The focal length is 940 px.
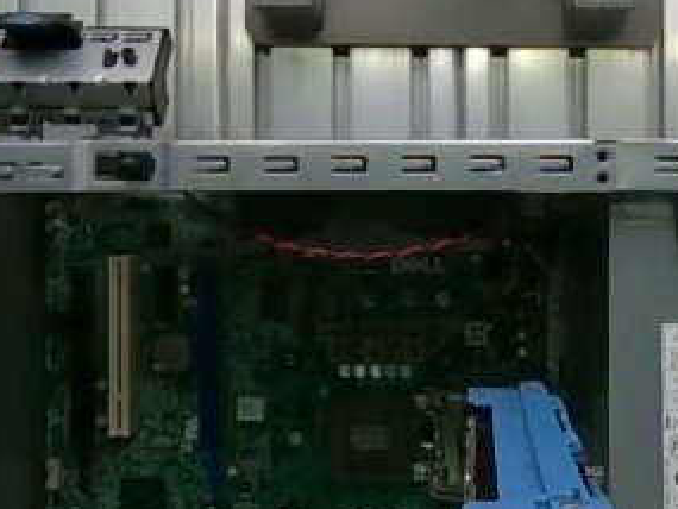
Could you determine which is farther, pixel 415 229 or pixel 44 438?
pixel 44 438

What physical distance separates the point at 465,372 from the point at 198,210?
15.0cm

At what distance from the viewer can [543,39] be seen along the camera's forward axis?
0.457 meters

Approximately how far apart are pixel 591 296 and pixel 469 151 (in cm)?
8.9

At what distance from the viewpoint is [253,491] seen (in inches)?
18.49

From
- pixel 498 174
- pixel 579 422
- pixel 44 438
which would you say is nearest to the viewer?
pixel 498 174

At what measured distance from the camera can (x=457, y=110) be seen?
1.536 ft

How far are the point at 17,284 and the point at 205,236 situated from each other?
8.5cm

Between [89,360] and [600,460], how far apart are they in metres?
0.258

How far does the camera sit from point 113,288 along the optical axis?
0.464m

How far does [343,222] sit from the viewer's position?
1.040 ft

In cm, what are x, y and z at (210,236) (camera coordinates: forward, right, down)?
(46.9, -6.0, -0.9)

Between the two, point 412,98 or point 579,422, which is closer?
point 579,422

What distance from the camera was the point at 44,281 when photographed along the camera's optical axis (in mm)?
480

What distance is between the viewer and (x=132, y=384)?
0.467 m

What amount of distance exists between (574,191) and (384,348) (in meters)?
0.182

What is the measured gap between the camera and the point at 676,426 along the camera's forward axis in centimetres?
30.6

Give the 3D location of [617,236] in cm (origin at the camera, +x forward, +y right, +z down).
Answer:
(30.7, 9.4, -0.6)

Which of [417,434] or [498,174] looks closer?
[498,174]

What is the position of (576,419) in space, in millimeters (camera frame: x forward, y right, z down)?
(389, 100, 70)

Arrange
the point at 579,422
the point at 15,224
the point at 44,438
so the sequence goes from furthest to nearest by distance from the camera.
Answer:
the point at 44,438 > the point at 15,224 > the point at 579,422

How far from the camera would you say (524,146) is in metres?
0.295

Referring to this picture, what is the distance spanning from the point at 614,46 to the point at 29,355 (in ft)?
1.039
